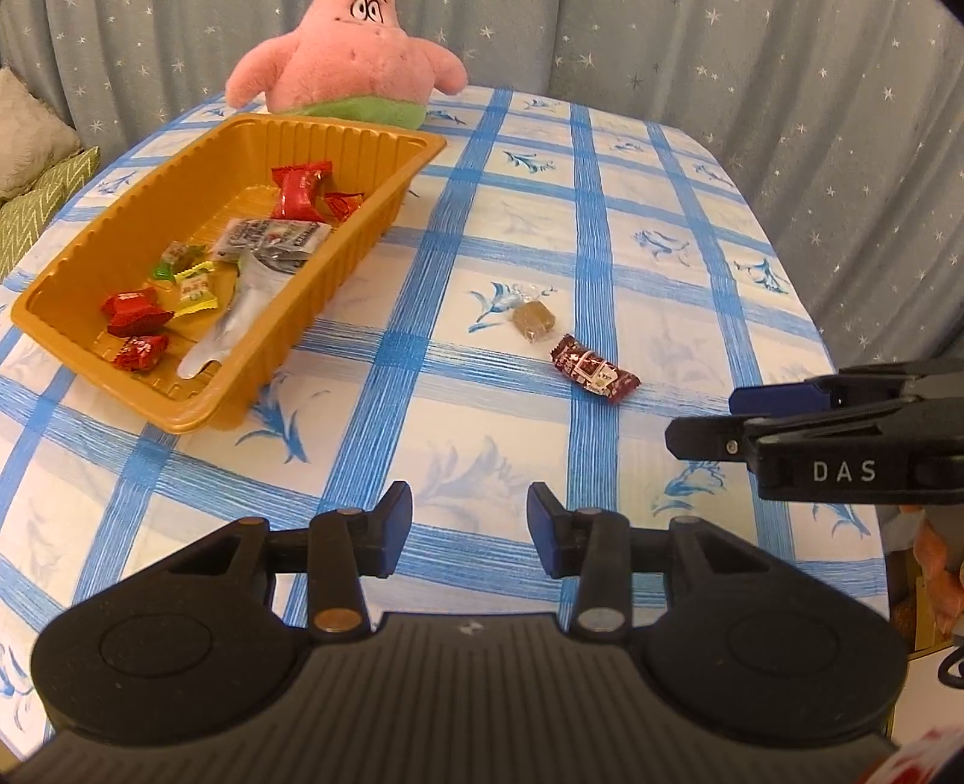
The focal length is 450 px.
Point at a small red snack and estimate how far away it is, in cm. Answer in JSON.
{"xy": [587, 368], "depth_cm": 24.5}
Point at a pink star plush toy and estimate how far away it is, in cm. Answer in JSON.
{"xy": [349, 64], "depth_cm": 31.0}
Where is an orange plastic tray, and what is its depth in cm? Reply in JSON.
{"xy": [215, 181], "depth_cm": 31.6}
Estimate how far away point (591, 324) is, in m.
0.288
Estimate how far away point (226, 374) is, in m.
0.163
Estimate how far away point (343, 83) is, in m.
0.319
